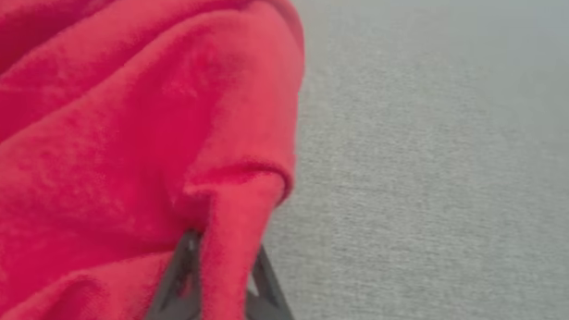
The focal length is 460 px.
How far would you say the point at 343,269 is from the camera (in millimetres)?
162

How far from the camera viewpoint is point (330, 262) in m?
0.162

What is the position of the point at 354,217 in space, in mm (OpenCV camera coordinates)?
(25, 22, 179)

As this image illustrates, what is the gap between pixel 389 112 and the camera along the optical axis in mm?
230

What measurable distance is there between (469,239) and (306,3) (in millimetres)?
175

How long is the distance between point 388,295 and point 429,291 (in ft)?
0.052

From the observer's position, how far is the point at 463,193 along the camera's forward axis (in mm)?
203

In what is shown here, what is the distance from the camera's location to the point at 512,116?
256 mm

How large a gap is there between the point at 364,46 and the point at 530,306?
15.6cm

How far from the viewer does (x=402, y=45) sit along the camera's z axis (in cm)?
28.3

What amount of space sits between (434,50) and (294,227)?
170 millimetres

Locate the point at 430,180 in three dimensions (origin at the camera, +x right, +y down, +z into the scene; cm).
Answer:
(6.0, 0.9, 20.4)

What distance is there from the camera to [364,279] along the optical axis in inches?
6.36

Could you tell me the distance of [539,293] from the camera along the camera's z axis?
7.01 inches

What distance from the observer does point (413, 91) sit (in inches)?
9.78

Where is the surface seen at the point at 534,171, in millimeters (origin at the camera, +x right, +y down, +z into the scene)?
(112, 5, 228)

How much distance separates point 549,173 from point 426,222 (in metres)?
0.081

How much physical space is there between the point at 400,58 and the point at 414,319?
0.158m
